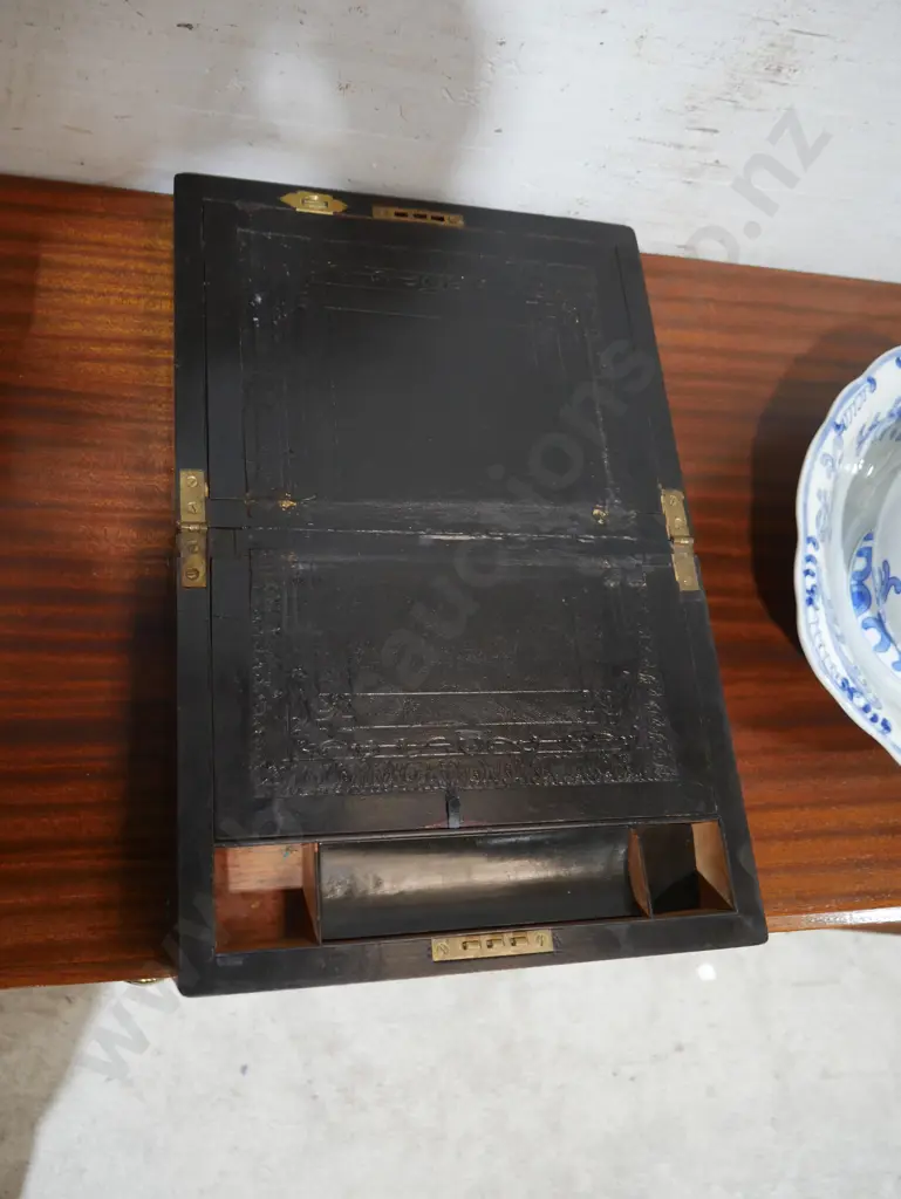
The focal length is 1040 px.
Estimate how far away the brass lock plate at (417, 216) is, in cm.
70.9
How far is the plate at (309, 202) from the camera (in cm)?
69.0
